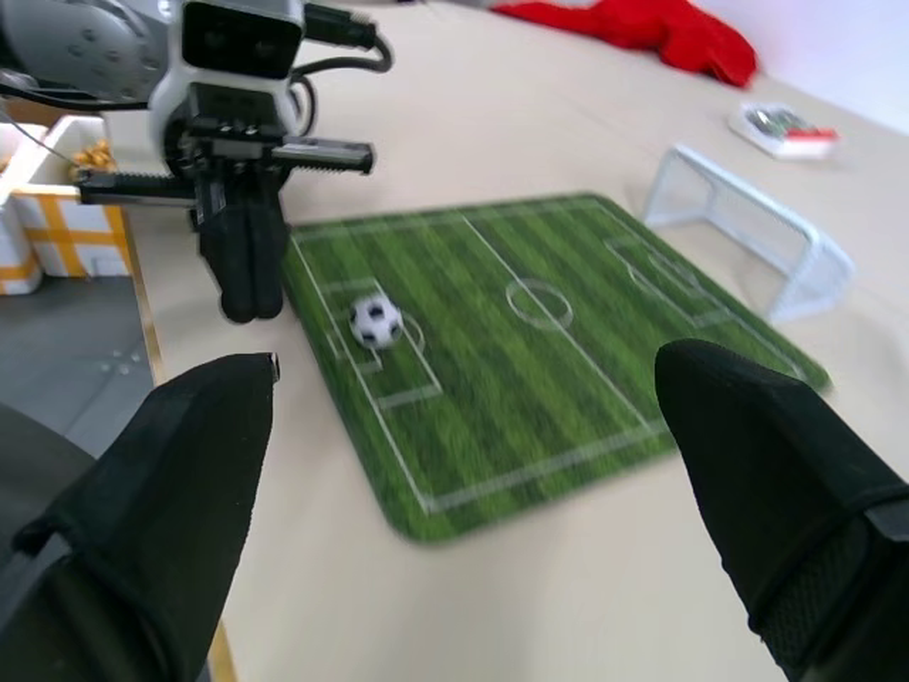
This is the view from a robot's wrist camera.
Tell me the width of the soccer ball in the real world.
23 mm
